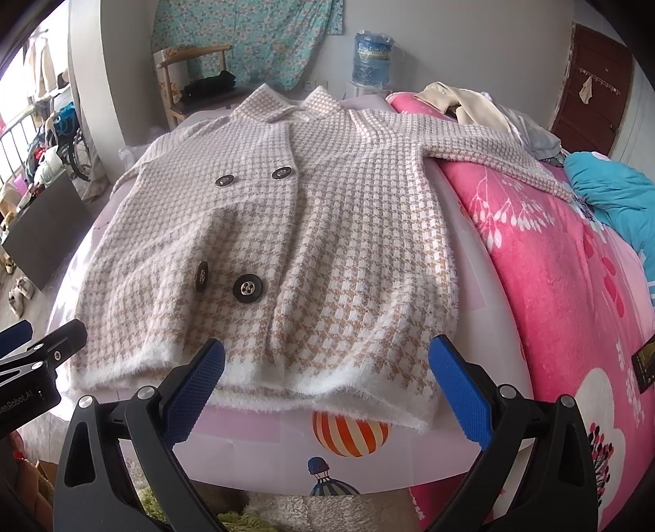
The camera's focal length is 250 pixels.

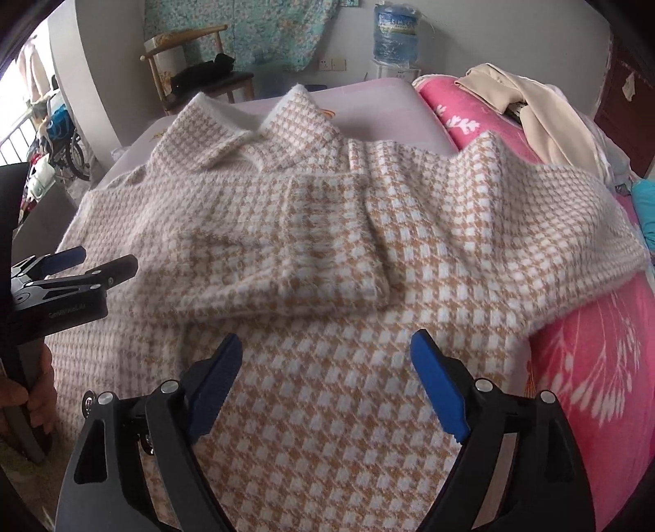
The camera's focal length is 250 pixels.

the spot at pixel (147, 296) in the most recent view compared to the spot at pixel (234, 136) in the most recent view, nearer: the spot at pixel (147, 296) in the most recent view
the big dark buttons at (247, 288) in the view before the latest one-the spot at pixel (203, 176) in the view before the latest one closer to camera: the big dark buttons at (247, 288) in the view before the latest one
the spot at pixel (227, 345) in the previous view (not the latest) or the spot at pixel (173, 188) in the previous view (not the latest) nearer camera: the spot at pixel (227, 345) in the previous view (not the latest)
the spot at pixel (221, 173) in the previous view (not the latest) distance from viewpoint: 13.2 inches
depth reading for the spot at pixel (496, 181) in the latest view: 5.9 inches
